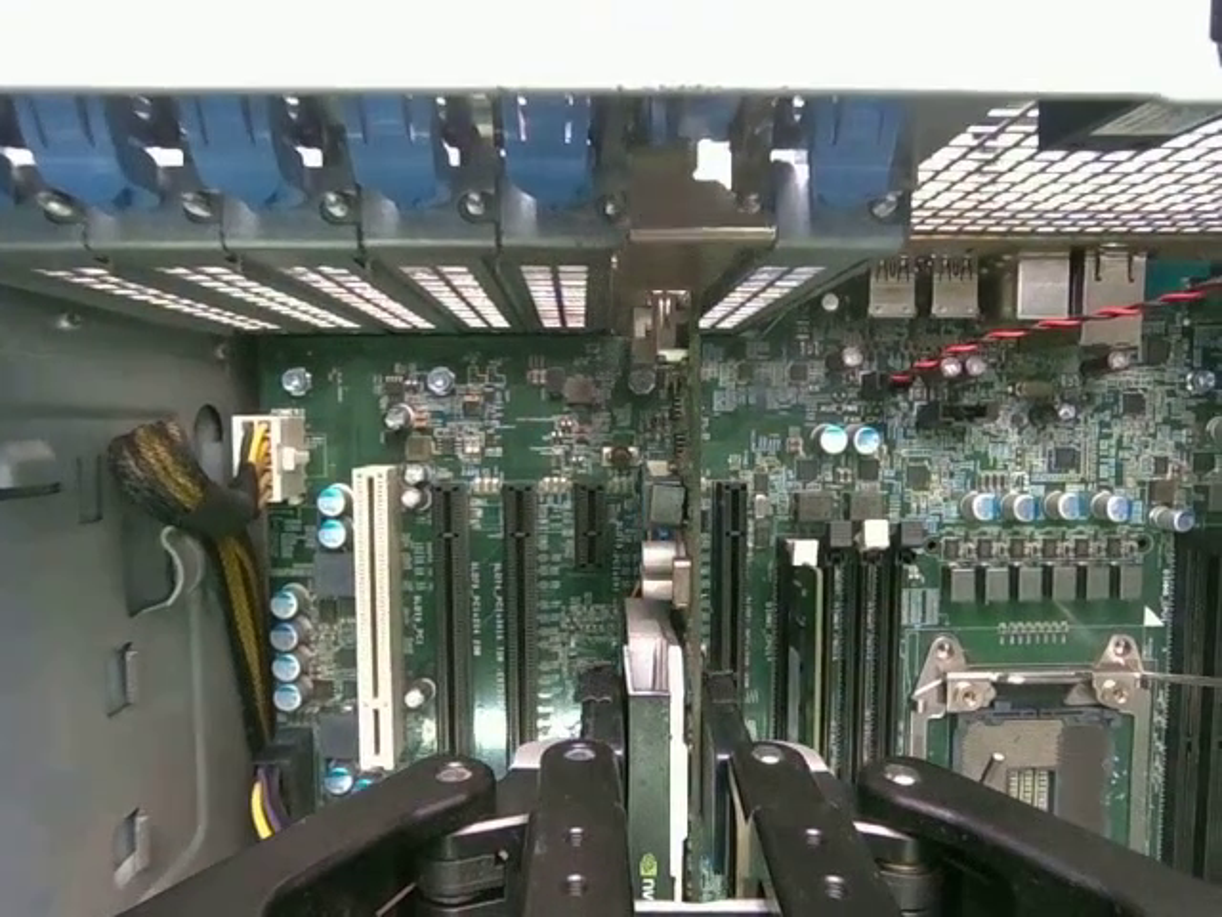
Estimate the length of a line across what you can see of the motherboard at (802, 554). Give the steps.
Actual size ~ 27.6 cm
Endpoints: (268, 521), (1175, 577)
Size in pixels = sqrt((1175 - 268)**2 + (577 - 521)**2) = 909 px
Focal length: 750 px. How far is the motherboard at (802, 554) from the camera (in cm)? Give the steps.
Distance from the camera = focal length * actual size / size in pixels = 750 * 27.6 / 909 = 22.8 cm
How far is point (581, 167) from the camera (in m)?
0.100
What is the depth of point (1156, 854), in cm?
23.4
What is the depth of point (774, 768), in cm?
10.3
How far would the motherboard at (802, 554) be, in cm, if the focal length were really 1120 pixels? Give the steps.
Distance from the camera = focal length * actual size / size in pixels = 1120 * 27.6 / 909 = 34.0 cm
